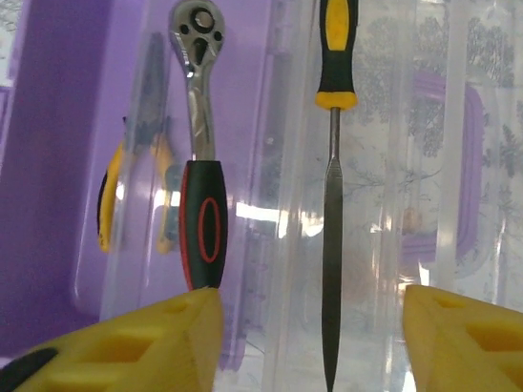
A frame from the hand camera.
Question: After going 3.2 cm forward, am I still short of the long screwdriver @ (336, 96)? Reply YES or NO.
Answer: YES

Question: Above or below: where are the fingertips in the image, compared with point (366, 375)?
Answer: In the image, the fingertips are above point (366, 375).

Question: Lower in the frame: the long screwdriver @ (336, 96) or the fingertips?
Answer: In the frame, the fingertips appear lower than the long screwdriver @ (336, 96).

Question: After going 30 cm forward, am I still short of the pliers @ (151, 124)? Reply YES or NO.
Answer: NO

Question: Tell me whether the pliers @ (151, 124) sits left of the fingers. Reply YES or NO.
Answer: YES

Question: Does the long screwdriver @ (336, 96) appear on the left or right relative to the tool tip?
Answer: Confirmed: right.

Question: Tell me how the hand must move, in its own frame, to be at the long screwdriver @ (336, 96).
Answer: It's 1.0 cm to the right, 3.3 cm up and 7.3 cm forward.

